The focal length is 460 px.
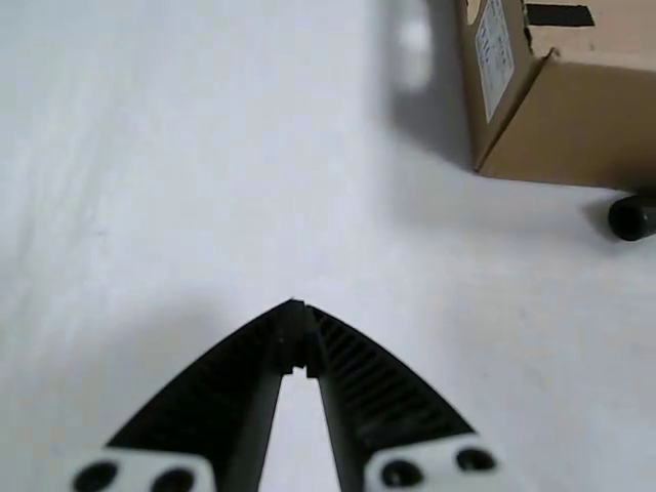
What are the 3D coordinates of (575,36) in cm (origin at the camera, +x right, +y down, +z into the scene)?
(13.7, -11.7, 25.8)

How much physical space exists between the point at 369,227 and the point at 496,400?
8.1cm

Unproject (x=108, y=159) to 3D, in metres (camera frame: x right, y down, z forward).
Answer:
(-0.096, -0.038, 0.202)

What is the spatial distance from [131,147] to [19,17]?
114 mm

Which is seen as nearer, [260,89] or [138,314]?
[138,314]

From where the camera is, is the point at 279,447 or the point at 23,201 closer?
the point at 279,447

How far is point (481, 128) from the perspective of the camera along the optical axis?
0.663ft

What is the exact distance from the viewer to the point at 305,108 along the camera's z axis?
0.734 feet

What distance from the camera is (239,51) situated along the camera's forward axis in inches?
9.45

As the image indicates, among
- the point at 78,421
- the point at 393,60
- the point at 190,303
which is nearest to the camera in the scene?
the point at 78,421

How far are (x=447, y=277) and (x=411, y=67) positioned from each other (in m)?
0.121

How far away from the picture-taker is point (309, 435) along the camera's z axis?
6.02 inches

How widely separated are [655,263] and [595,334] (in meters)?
0.047

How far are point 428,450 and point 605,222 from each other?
16.9 cm

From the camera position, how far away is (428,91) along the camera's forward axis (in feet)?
0.768

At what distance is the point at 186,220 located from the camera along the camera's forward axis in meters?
0.189

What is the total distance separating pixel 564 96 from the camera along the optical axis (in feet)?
0.539

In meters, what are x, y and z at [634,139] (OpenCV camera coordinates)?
(0.120, -0.042, 0.181)

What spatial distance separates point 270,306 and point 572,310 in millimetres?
117

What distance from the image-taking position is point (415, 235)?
19.3 centimetres

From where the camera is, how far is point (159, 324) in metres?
0.168

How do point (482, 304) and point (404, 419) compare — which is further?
point (482, 304)

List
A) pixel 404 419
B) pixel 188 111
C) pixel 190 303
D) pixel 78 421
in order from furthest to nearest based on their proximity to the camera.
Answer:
pixel 188 111 > pixel 190 303 > pixel 78 421 > pixel 404 419
